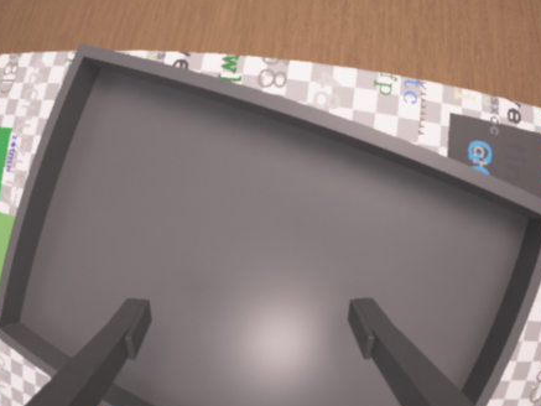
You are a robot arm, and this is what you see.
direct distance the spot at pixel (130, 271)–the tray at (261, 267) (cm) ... 6.6
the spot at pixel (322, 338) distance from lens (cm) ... 16.5
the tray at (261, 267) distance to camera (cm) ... 17.0
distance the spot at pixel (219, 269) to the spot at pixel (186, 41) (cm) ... 118.4
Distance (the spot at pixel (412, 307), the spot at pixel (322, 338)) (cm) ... 4.4
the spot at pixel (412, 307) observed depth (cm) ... 16.2
